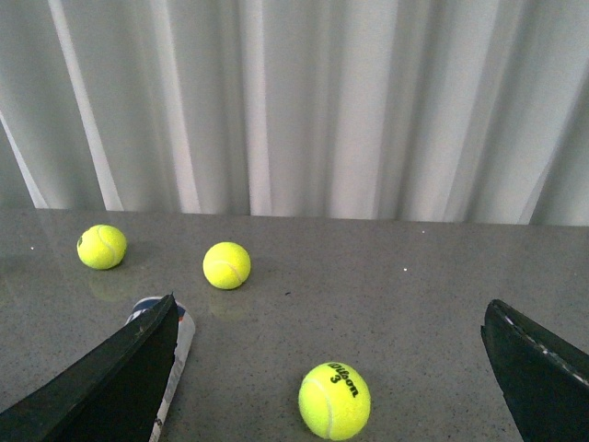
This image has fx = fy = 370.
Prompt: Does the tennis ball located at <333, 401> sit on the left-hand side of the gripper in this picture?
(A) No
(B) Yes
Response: A

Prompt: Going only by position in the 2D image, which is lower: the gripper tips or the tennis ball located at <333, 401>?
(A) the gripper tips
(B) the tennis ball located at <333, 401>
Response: B

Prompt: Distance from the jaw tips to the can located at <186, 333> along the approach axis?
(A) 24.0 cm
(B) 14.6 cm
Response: A

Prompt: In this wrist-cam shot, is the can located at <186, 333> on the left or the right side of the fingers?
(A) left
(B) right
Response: A

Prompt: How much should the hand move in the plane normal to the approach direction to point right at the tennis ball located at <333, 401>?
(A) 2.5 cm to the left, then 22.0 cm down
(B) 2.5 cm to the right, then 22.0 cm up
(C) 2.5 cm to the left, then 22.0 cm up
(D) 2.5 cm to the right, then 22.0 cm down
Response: D

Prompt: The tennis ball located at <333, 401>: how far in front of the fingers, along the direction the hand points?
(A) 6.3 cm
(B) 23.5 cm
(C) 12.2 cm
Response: C

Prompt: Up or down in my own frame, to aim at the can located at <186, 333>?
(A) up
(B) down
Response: B

